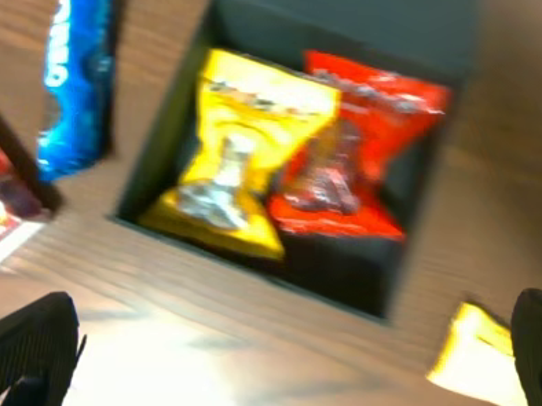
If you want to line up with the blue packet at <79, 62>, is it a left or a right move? Hmm, left.
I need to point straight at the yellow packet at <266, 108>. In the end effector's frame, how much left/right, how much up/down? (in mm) You'd move 18 mm to the left and 32 mm down.
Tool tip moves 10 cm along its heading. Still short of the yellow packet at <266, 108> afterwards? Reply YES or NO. YES
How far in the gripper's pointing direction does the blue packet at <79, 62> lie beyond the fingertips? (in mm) It's 285 mm.
